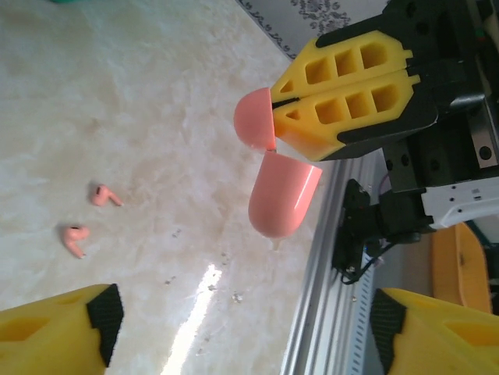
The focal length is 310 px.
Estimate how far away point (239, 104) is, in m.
0.109
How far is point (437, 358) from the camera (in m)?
0.062
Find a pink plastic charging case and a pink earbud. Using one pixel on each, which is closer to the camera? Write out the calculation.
Pink plastic charging case: pixel (286, 183), depth ≈ 10.3 cm
Pink earbud: pixel (73, 233), depth ≈ 28.4 cm
Compare the depths: 10.3 < 28.4
Closer: pink plastic charging case
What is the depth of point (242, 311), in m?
0.390
